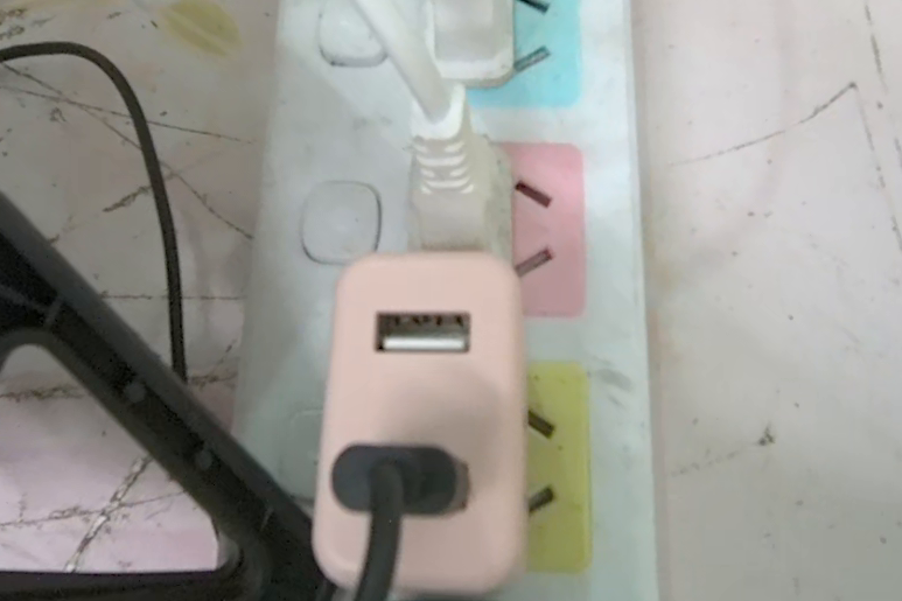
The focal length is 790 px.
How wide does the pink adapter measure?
2.6 cm
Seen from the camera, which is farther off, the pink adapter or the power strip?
the power strip
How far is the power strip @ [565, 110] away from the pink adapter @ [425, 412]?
8.5 cm
